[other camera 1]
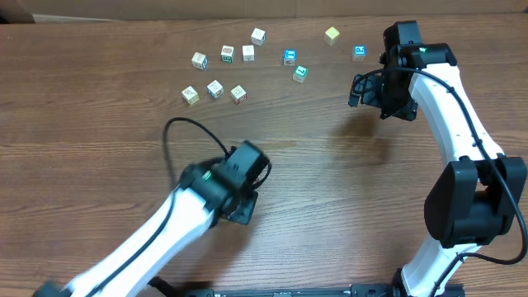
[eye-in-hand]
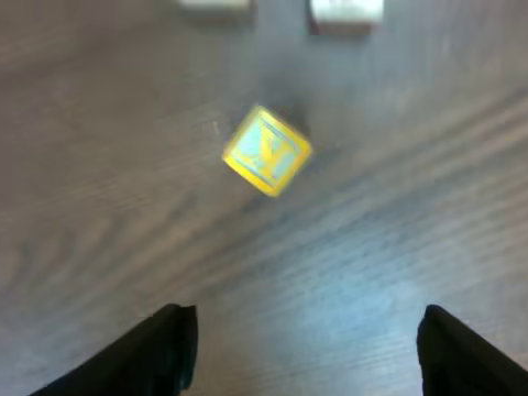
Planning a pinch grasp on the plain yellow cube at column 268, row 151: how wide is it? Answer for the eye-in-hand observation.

32 mm

